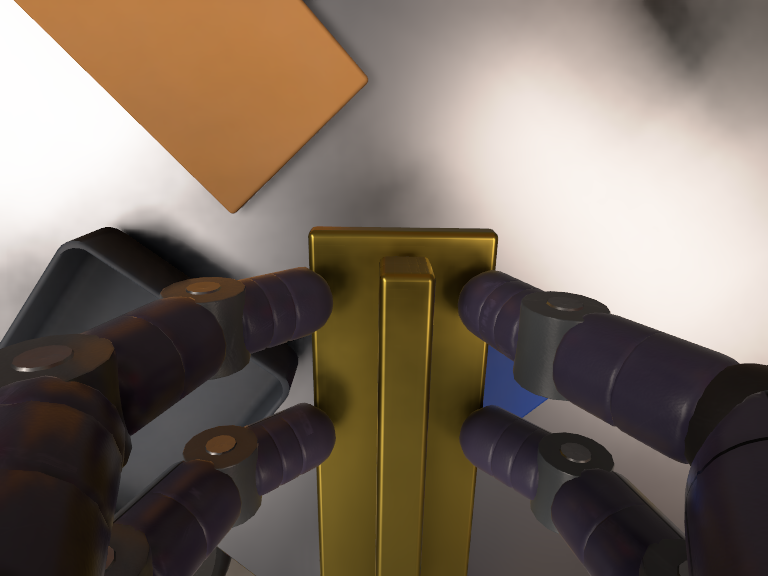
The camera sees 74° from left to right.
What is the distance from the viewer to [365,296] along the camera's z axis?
150mm

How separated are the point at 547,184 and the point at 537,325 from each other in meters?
0.15

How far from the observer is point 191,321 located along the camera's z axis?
0.349 feet

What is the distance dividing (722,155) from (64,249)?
30.5 cm

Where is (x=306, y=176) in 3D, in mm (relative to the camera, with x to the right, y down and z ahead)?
(-37, -54, 244)

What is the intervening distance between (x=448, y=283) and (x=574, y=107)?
0.14m

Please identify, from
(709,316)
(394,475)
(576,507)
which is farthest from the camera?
(709,316)

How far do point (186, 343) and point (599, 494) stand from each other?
0.10 m

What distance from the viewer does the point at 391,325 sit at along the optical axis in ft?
0.42

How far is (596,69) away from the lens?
0.23 metres

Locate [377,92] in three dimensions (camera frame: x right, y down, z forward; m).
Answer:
(-0.003, -0.090, 0.232)

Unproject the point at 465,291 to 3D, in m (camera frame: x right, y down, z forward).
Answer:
(0.022, 0.001, 0.138)

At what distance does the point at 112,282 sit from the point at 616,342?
0.794 feet

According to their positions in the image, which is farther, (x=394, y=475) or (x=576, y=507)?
(x=394, y=475)

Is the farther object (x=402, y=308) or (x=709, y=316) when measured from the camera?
(x=709, y=316)

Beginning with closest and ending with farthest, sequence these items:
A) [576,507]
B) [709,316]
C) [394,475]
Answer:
[576,507], [394,475], [709,316]

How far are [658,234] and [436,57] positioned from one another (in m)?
0.14

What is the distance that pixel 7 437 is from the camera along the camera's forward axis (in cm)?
6.2

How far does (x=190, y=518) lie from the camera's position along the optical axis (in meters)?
0.11

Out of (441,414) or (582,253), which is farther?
(582,253)

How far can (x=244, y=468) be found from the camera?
13.0 cm

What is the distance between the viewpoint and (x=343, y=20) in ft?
0.73

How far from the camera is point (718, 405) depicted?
0.08 m
